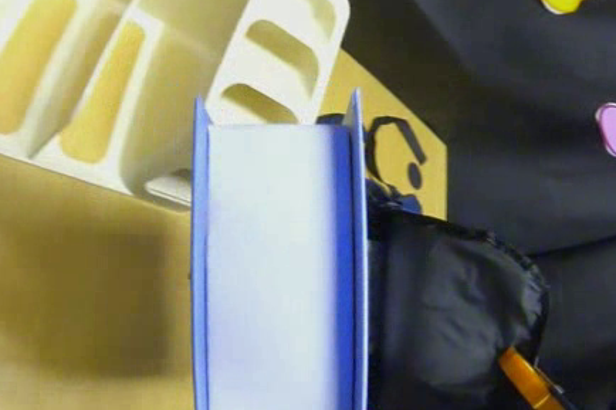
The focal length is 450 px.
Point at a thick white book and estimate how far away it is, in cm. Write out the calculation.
Position in the image: (280, 172)
Edge pixels: (195, 369), (366, 367)
Apparent size = sqrt((366 - 195)**2 + (369 - 367)**2) = 171 px
Actual size ~ 4.2 cm
Depth = focal length * actual size / apparent size = 450 * 4.2 / 171 = 11.1 cm
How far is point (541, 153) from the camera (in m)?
0.789
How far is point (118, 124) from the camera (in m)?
0.387
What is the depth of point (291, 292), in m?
0.109
